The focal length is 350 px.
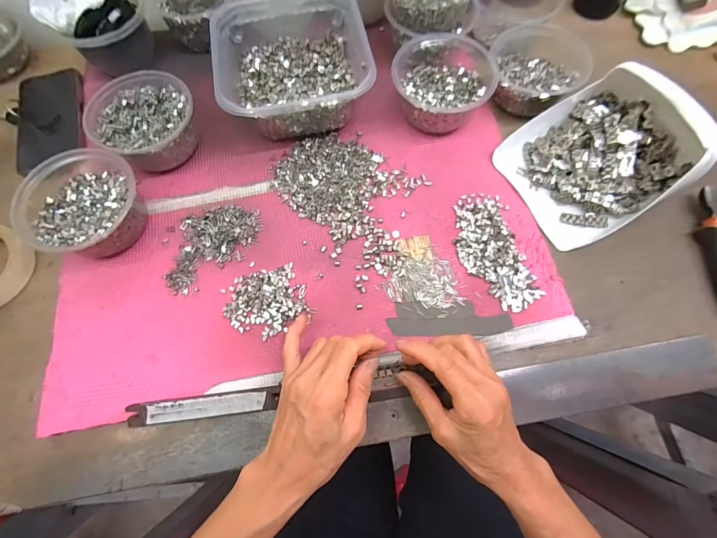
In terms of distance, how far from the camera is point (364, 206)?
15.89 inches

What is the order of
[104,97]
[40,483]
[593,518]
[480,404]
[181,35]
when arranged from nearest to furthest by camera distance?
[480,404] < [40,483] < [104,97] < [181,35] < [593,518]

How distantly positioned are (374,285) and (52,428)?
0.329 m

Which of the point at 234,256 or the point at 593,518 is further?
the point at 593,518

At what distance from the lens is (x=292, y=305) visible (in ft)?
1.195

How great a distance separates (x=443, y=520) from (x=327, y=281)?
0.311 meters

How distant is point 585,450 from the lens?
0.569 m

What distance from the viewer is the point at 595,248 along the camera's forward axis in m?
0.388

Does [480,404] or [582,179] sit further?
[582,179]

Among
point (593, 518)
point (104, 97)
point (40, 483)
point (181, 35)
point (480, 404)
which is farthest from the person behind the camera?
point (593, 518)

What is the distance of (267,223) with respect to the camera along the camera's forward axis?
1.312ft

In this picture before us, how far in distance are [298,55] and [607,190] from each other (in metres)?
0.408

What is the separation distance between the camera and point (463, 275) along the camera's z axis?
1.224ft

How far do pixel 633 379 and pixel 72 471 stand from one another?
1.749ft

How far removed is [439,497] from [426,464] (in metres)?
0.040

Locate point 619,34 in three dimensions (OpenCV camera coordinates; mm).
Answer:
(378, -339, 510)

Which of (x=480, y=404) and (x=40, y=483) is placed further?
(x=40, y=483)

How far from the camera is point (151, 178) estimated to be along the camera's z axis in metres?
0.427

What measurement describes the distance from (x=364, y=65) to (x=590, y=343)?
1.244ft

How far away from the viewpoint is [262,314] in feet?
1.183

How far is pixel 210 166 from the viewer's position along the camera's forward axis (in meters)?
0.437

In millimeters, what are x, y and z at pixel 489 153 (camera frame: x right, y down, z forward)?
(158, -139, 425)

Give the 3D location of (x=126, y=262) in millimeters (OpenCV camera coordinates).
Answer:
(-253, -8, 385)
